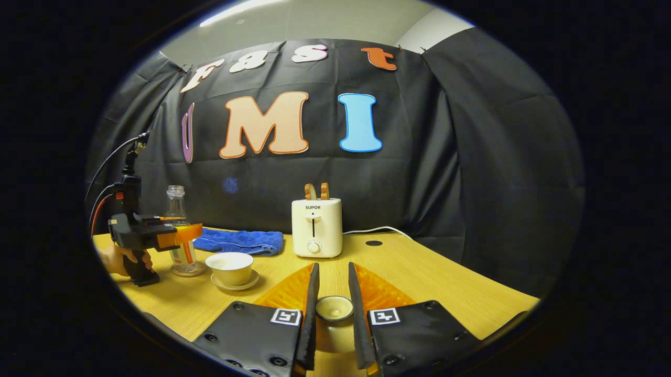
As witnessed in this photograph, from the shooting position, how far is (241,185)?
0.59m

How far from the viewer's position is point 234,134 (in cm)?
54.7

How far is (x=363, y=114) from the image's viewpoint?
1.970 ft

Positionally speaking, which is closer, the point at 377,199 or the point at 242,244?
the point at 242,244

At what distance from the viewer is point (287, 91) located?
1.872ft

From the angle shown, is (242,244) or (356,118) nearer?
(242,244)

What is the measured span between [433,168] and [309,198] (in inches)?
19.64

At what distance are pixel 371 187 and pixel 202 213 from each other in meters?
0.77

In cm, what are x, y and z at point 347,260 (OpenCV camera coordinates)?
(3.0, 19.3, 38.9)

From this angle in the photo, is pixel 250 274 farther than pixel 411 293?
Yes

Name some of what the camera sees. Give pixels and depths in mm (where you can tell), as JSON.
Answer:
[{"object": "small round teacup lid", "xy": [334, 308], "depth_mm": 87}, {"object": "white teacup", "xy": [229, 267]}, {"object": "wooden table", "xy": [419, 283], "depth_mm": 237}]

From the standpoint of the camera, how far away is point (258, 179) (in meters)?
0.59

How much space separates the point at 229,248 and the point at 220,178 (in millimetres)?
365

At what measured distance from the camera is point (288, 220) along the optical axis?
63.4 centimetres

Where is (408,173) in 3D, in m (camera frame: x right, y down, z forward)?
(0.286, -0.086, 0.604)

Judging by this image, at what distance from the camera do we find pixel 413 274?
27.7cm

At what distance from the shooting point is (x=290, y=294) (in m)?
0.09

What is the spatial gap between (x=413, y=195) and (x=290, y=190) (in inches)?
18.92
